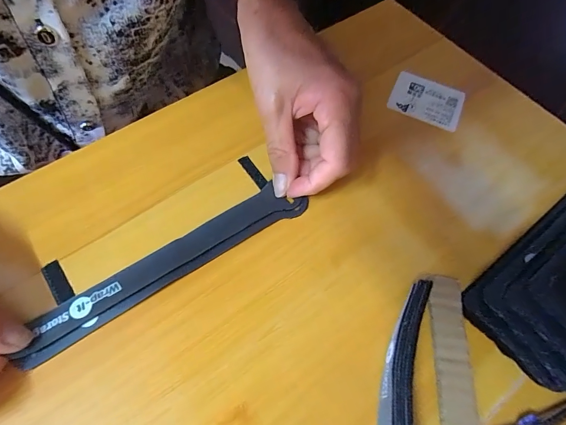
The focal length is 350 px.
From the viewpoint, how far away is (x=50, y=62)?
0.213 meters

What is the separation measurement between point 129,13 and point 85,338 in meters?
0.199

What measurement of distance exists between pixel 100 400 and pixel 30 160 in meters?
0.204

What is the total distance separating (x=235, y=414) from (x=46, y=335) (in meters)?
0.117

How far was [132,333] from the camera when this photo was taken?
200 millimetres

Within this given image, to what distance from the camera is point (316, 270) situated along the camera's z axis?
22.5 centimetres

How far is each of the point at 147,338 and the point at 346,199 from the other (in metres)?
0.161

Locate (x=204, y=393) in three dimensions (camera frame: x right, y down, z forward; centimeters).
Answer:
(-4.4, 10.1, 19.2)

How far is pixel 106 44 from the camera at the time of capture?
221 millimetres

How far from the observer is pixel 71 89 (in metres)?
0.233

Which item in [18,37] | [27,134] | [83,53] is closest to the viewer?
[18,37]

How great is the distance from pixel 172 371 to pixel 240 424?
0.157 ft

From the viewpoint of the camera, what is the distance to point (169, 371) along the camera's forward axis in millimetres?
194

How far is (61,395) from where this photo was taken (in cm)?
18.3

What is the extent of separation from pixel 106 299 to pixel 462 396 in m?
0.213

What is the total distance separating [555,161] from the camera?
0.293 m

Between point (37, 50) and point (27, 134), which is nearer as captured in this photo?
point (37, 50)

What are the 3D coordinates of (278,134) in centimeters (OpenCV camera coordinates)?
(-0.3, -5.1, 22.6)

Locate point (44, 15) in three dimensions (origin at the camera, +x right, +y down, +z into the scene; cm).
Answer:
(-13.6, -11.3, 19.2)

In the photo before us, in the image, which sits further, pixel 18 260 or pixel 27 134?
pixel 27 134

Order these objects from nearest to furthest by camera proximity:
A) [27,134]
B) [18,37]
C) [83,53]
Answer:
[18,37] < [83,53] < [27,134]

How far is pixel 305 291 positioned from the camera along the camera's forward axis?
0.217m

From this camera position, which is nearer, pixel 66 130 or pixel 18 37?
pixel 18 37
